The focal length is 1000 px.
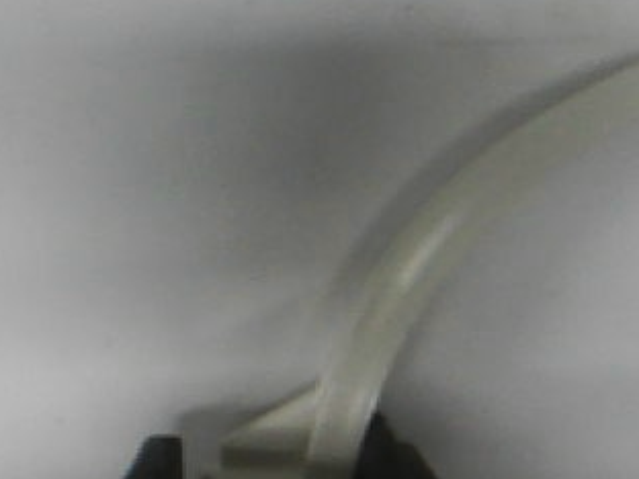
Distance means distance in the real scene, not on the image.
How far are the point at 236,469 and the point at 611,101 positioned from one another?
0.206 feet

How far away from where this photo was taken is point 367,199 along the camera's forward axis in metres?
0.130

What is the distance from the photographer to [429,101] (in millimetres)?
130

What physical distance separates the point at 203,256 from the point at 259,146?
0.63 inches

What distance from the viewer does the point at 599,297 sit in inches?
5.26

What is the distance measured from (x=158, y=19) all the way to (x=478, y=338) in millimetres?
58

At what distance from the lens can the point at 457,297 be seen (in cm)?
13.2

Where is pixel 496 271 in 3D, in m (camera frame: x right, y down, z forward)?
(0.023, 0.004, 0.132)

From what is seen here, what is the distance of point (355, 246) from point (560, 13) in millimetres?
39

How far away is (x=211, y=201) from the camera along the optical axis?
0.423 feet

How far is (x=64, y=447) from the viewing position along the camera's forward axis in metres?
0.128

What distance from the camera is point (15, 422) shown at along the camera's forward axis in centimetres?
12.8

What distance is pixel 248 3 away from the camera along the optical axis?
12.8cm

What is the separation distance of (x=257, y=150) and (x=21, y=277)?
3.4 cm

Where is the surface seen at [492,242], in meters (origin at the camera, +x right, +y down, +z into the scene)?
(0.023, 0.000, 0.132)

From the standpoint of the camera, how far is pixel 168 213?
0.128m

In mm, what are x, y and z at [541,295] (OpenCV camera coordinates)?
(29, 7, 133)
